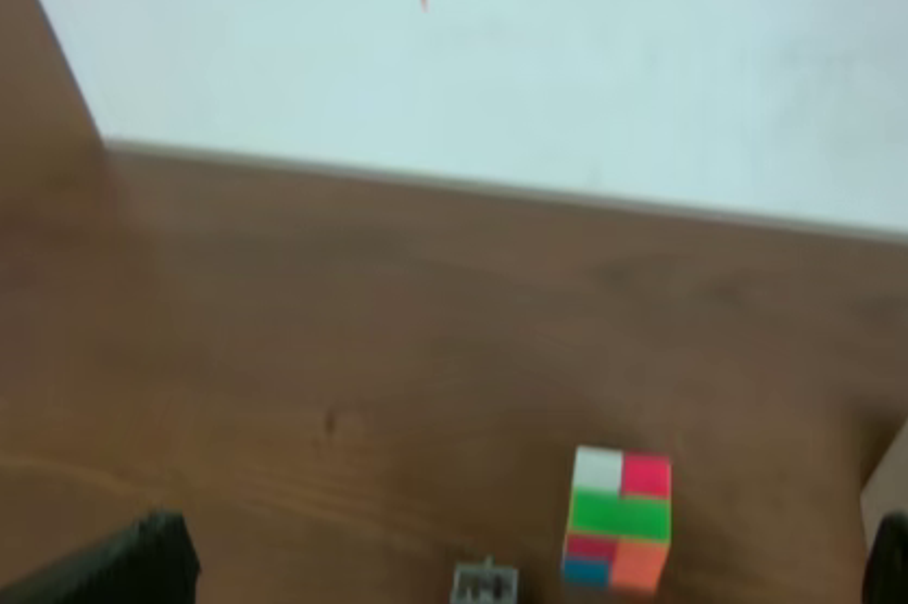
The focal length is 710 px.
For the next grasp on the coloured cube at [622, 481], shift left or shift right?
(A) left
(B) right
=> (B)
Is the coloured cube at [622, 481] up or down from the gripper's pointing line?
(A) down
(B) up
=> (A)
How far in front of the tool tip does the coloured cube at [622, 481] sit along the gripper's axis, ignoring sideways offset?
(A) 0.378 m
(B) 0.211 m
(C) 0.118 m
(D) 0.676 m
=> (B)
